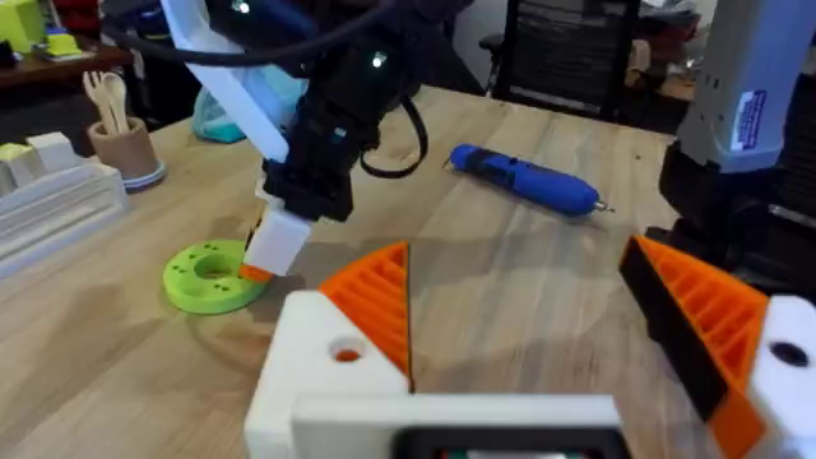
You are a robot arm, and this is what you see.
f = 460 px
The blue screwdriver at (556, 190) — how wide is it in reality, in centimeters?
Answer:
roughly 4.3cm
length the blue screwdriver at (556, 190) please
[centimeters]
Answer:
roughly 22.1cm
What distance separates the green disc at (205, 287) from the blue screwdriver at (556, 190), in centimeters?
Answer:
roughly 41.0cm
